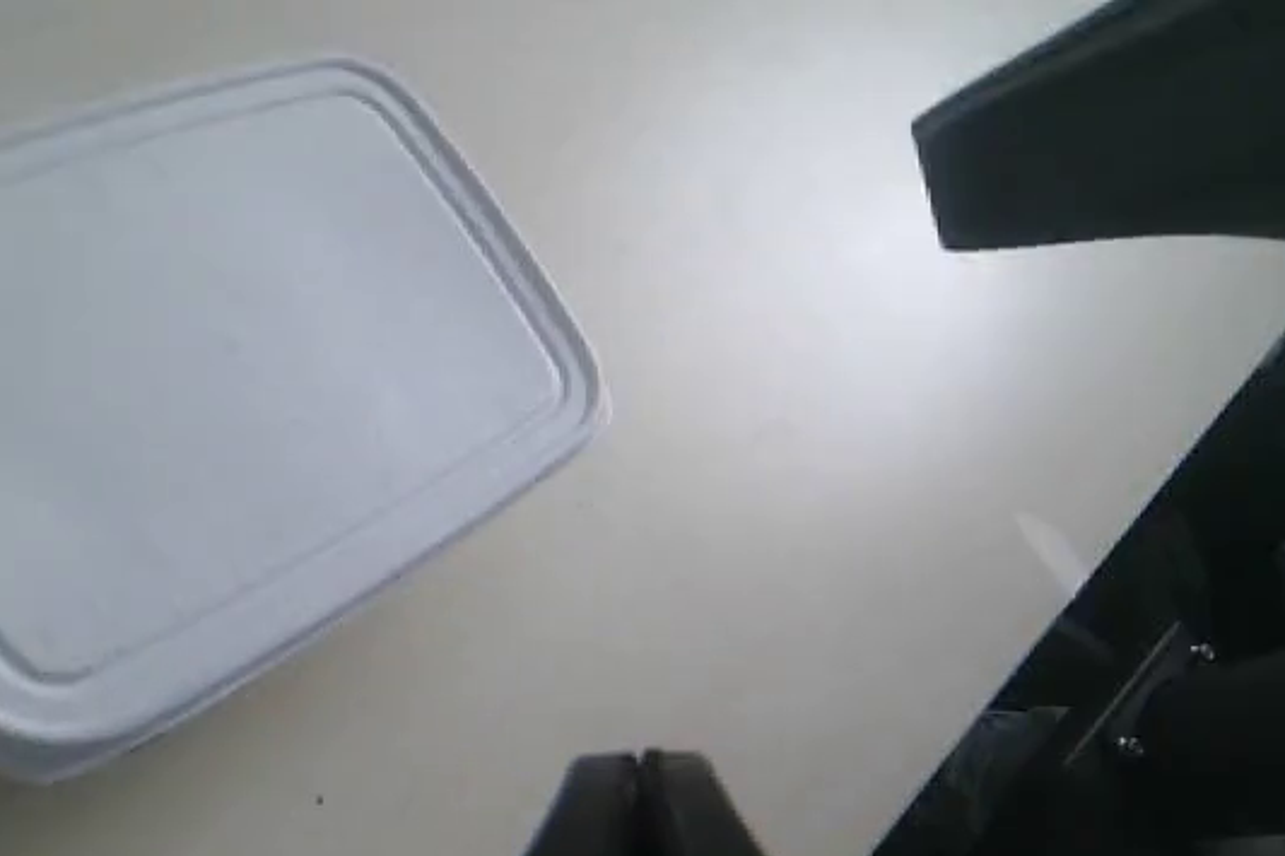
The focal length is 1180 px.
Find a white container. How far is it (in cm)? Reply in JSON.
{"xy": [215, 348], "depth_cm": 28.5}
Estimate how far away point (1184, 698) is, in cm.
47.7
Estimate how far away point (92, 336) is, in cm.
27.1
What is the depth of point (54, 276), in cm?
27.1
